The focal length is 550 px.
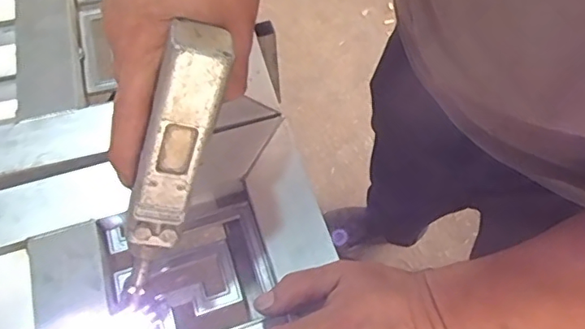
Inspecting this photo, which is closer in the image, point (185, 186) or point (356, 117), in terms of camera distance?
point (185, 186)

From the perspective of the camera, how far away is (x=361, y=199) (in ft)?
4.669

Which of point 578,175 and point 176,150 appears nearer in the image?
point 176,150

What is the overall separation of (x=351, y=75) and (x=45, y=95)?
124.9 cm

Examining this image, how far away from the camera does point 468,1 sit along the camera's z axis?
0.914 feet

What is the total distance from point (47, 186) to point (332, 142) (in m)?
1.106

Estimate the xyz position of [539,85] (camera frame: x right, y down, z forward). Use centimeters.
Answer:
(12.6, -4.0, 27.0)

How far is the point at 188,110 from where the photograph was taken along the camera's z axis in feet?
0.949

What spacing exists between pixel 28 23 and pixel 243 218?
0.302 meters

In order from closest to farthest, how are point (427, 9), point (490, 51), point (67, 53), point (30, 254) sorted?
point (490, 51)
point (427, 9)
point (30, 254)
point (67, 53)

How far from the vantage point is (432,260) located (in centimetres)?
133.3

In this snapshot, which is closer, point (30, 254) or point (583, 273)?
point (583, 273)

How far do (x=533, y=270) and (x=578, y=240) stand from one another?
3.1cm

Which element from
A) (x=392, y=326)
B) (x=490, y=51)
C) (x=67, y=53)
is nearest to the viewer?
(x=490, y=51)

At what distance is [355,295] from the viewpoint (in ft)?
1.186

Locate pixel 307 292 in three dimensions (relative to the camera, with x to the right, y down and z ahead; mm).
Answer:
(11, 87, 377)

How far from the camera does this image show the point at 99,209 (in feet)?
1.450

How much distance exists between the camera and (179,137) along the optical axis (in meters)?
0.301

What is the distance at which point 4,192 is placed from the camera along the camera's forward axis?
0.455 m

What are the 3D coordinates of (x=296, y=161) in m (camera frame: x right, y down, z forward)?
(0.004, -0.003, 0.467)

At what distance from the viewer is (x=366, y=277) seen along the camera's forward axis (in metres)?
0.373

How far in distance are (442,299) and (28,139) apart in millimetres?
362

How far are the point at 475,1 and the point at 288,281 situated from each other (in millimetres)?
221
